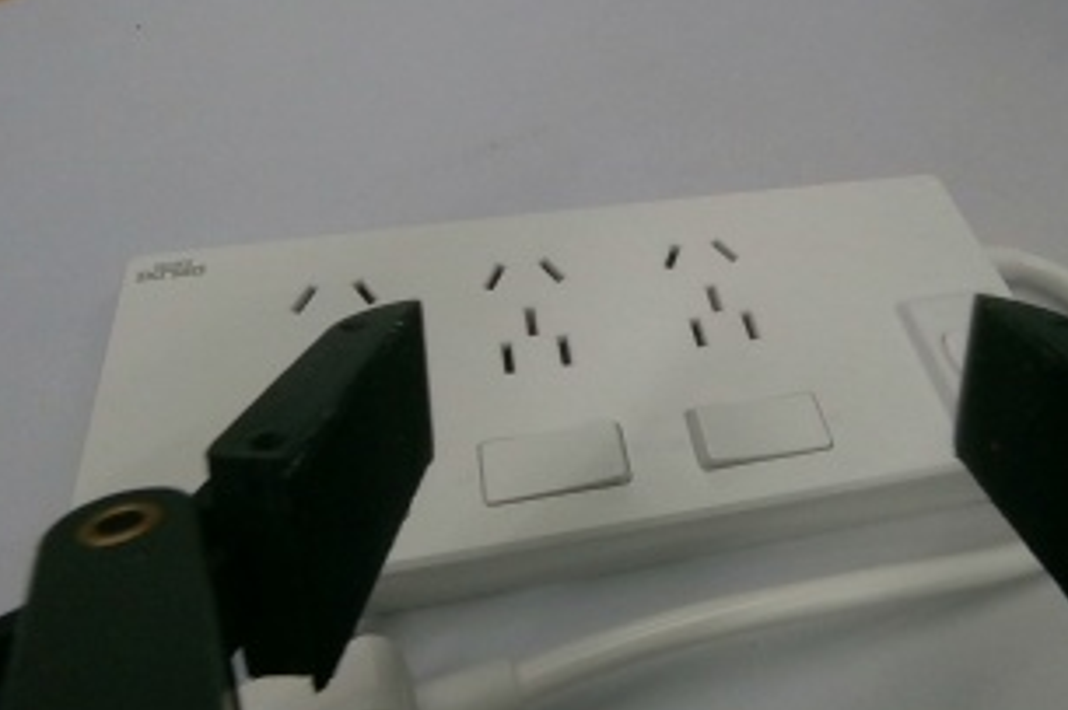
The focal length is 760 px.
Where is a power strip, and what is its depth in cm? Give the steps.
Position in the image: (698, 361)
Opposite edges: (522, 216), (560, 575)
Apparent size = sqrt((560 - 522)^2 + (575 - 216)^2) = 361 px
Real size ≈ 8.7 cm
Depth = focal length * real size / apparent size = 760 * 8.7 / 361 = 18.3 cm
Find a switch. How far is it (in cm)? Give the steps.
Position in the image: (768, 428)
Opposite edges: (694, 440), (822, 419)
Apparent size = sqrt((822 - 694)^2 + (440 - 419)^2) = 130 px
Real size ≈ 2.9 cm
Depth = focal length * real size / apparent size = 760 * 2.9 / 130 = 17.0 cm
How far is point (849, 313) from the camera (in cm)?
18.2
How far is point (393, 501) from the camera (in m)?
0.087
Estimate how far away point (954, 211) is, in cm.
20.6
